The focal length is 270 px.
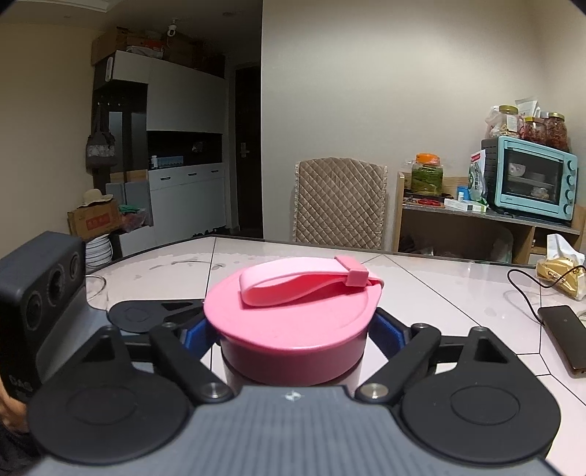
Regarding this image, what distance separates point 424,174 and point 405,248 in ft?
1.054

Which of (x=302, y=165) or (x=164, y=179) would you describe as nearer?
(x=302, y=165)

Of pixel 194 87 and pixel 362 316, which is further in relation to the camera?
pixel 194 87

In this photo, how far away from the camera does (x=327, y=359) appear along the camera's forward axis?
104 millimetres

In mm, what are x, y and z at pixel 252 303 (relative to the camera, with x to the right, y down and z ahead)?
(-20, 25, 122)

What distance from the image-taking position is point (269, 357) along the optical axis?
101 mm

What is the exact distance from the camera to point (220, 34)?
199.8 centimetres

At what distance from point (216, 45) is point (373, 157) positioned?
235.8cm

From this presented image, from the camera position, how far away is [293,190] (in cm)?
140.8

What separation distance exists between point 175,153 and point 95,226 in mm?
1251

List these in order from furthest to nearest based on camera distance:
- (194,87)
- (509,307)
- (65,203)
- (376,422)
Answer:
(194,87) → (65,203) → (509,307) → (376,422)

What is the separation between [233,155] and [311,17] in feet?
7.017

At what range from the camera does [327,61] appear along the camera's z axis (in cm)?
113.0

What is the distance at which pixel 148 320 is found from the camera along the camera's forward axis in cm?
15.5

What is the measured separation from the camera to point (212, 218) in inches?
113.60

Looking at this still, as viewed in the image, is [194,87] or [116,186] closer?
[116,186]

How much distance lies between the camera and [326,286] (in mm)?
137

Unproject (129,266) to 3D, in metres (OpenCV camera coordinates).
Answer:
(-0.354, 0.041, 0.507)

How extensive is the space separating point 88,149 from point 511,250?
2735 millimetres

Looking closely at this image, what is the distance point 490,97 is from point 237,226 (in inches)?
115.08

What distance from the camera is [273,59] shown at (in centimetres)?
121.8

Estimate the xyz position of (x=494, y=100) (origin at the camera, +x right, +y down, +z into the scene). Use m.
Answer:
(0.948, -0.700, 0.898)

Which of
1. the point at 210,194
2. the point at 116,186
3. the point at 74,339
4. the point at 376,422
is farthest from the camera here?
the point at 210,194
